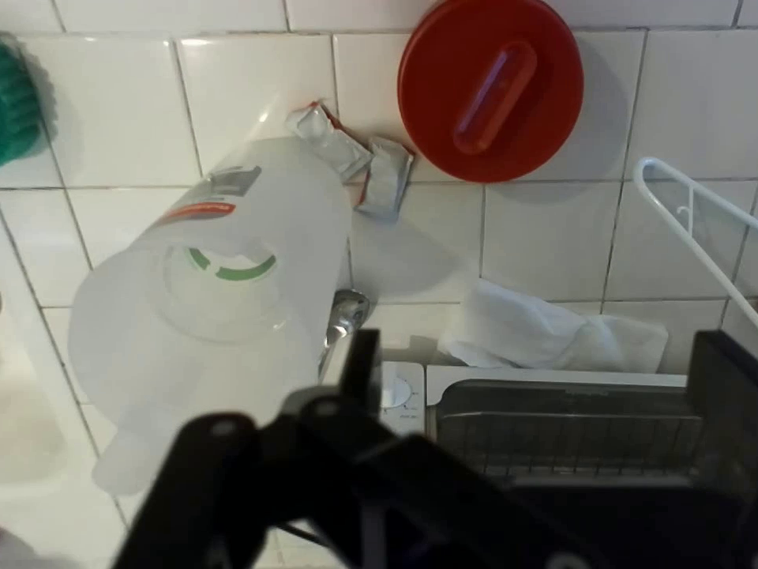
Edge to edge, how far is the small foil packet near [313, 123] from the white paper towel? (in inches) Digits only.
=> 5
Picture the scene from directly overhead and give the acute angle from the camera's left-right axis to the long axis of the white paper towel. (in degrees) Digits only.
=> 13
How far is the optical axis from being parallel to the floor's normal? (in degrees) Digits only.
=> 30
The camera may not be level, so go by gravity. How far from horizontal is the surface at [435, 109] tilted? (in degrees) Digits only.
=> 8
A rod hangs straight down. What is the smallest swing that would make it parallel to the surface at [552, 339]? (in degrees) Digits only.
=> 78
